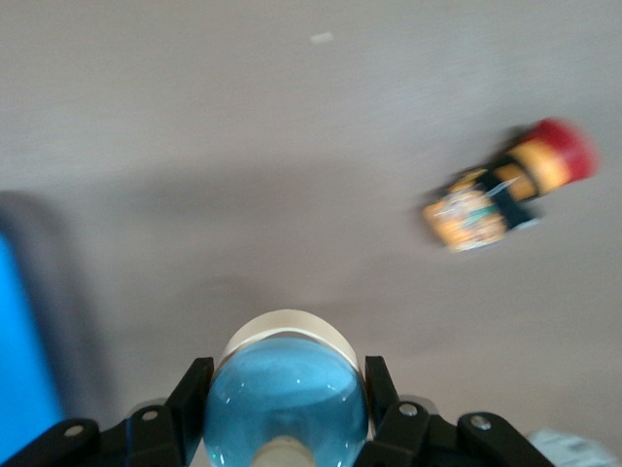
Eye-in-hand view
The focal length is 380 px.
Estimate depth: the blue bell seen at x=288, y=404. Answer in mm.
119

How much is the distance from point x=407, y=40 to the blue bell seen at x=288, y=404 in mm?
188

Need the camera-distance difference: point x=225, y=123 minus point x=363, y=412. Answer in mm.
82

